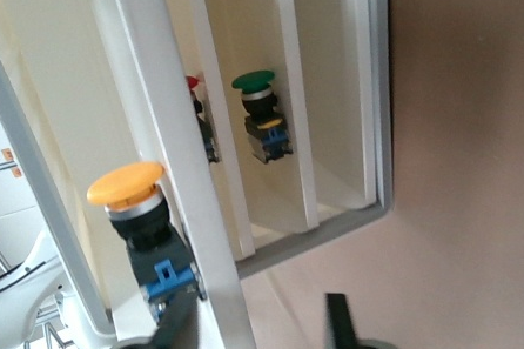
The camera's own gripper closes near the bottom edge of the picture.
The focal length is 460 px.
gripper-frame up/down to the green-capped button located at (256, 109): 86 millimeters up
fingertip plane to the green-capped button located at (256, 109): 246 millimeters
the green-capped button located at (256, 109) left/right of gripper: Left
